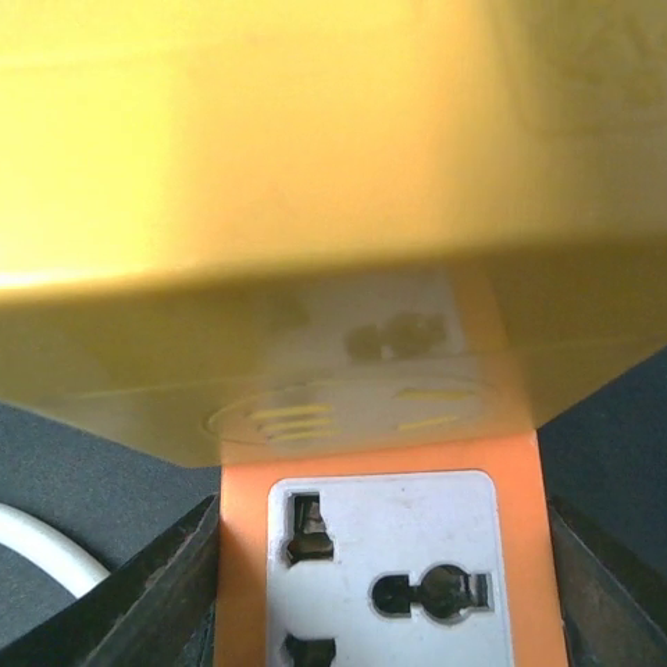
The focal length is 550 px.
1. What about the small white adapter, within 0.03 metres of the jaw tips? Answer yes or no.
yes
